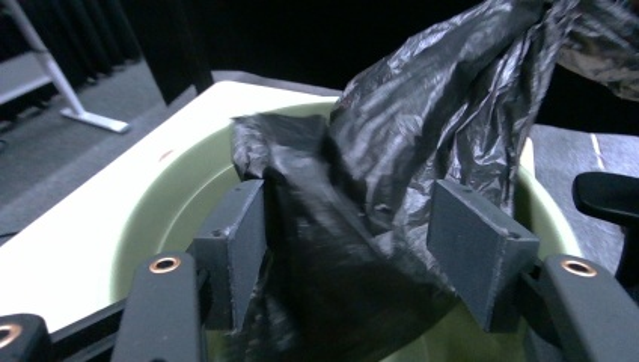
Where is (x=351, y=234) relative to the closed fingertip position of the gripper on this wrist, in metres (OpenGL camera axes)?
(0.004, -0.015, -0.025)

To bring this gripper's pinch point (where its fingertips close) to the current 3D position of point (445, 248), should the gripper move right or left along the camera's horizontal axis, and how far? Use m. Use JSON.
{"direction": "right", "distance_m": 0.027}

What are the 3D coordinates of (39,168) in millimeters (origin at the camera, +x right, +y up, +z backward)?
(-1360, 64, -1578)

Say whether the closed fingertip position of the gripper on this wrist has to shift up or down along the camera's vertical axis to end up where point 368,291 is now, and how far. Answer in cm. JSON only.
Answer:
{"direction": "down", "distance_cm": 4.3}

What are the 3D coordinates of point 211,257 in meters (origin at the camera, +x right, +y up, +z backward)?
(-0.024, -0.017, -0.072)

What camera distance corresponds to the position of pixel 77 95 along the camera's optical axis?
2.11 m

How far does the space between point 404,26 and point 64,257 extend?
4.146 feet

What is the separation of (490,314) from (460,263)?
0.01m

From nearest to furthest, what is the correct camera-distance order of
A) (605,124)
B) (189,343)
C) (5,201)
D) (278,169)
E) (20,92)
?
(189,343) < (278,169) < (605,124) < (5,201) < (20,92)

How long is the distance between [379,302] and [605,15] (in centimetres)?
23.9

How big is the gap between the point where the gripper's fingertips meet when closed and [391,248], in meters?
0.04

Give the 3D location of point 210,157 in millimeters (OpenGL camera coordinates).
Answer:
(-74, 16, -221)

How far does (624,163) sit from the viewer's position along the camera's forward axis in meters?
1.37

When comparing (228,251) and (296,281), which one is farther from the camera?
(296,281)

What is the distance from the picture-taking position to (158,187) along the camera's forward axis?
19.0 cm

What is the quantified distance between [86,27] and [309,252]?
8.675 ft

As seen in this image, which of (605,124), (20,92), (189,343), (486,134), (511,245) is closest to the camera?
(189,343)

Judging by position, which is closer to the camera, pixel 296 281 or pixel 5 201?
pixel 296 281

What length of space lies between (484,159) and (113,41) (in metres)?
2.76

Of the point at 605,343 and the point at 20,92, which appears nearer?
the point at 605,343

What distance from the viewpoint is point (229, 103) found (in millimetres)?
624

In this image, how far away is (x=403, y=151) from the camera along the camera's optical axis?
16.6 centimetres

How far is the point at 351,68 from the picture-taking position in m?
1.46

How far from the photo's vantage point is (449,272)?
0.09 metres

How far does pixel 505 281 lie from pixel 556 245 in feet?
0.32

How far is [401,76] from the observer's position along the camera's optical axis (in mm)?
188

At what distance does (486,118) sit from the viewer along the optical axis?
0.18 metres
